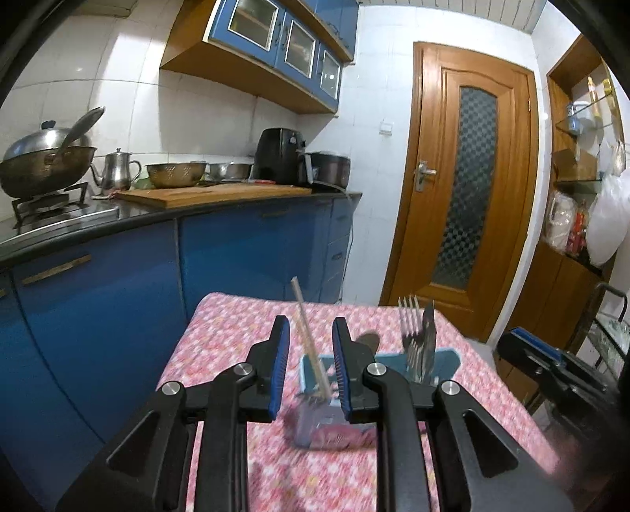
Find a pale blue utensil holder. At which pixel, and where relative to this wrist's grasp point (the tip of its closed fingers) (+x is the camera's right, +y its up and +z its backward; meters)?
[449,358], offset (0.170, -0.085, -0.122)

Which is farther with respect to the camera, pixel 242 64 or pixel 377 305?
pixel 377 305

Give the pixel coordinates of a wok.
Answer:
(43, 166)

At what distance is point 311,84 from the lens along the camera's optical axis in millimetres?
1030

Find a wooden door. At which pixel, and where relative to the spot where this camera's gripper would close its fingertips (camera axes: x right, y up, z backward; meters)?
(468, 189), offset (0.909, 0.470, -1.042)

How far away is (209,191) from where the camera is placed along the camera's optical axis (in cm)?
57.3

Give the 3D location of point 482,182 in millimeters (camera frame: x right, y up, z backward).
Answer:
(996, 474, -1124)

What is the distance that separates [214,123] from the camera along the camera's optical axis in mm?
952

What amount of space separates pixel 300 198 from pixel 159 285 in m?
0.59

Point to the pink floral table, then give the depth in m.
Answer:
[221,347], 0.360 m

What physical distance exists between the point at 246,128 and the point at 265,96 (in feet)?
0.76

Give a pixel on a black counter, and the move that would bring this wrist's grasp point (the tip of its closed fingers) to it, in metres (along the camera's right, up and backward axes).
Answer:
(205, 208), offset (-0.248, 0.159, -0.374)

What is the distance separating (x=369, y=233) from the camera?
1.55 meters

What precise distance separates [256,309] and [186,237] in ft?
0.74

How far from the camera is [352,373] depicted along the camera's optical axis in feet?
0.26

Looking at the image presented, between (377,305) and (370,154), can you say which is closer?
(370,154)

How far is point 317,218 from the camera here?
1079mm

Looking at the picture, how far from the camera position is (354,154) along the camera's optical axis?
1452mm

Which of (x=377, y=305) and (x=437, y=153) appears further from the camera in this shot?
(x=377, y=305)

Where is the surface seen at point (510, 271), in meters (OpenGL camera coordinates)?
(1.241, -0.051, -1.161)

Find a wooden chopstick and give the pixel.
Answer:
(305,327)

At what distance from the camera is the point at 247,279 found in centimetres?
73.7

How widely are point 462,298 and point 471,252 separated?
308mm
